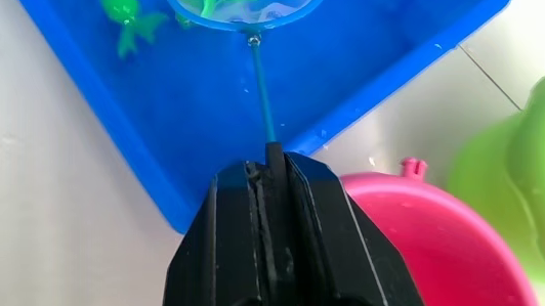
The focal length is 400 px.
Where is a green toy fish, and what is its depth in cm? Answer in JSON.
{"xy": [121, 5], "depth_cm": 22.7}
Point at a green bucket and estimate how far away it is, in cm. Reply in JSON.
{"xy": [510, 173], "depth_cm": 18.1}
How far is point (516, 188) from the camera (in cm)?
17.5
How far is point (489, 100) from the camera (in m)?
0.257
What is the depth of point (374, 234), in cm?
6.5
